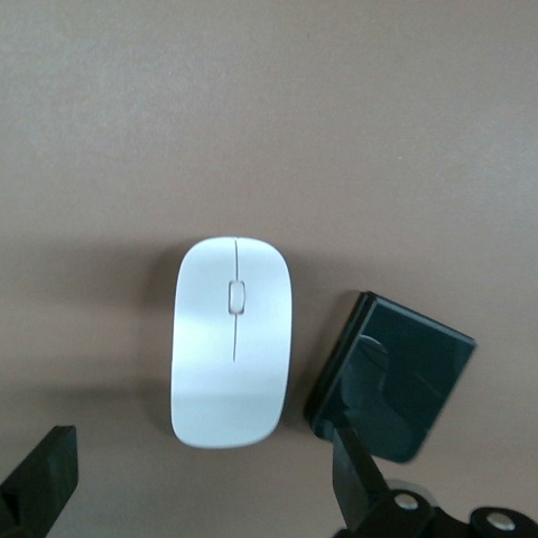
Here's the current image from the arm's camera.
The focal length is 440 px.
| the black phone camera range | 24.2 cm |
| true width of the white mouse | 5.9 cm |
| estimated depth of the white mouse | 21.2 cm |
| measured distance the black phone seen at (389, 376) to the white mouse seen at (232, 342) | 9.5 cm |
